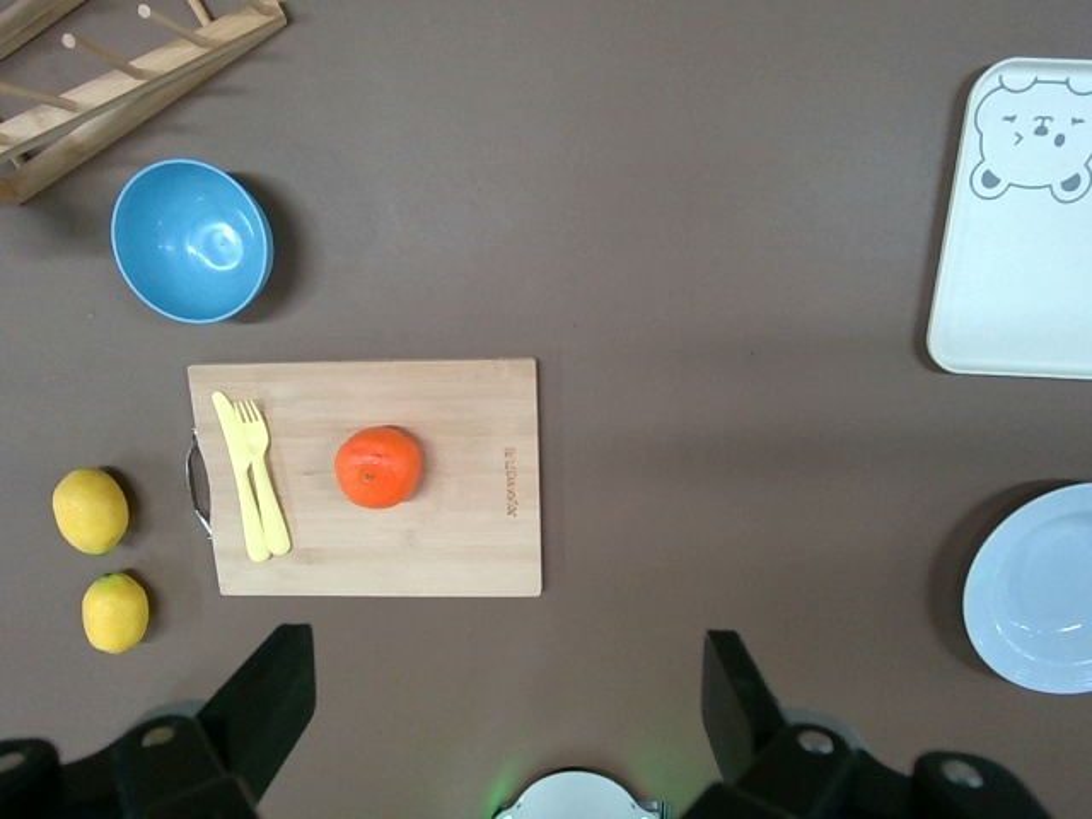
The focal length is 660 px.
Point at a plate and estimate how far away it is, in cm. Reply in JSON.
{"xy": [1029, 580], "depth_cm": 64.9}
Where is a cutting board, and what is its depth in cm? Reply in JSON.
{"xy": [464, 538], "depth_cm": 65.2}
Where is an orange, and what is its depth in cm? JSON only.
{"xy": [377, 464], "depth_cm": 57.9}
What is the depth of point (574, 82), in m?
0.567
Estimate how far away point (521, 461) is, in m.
0.632
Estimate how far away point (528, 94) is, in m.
0.570
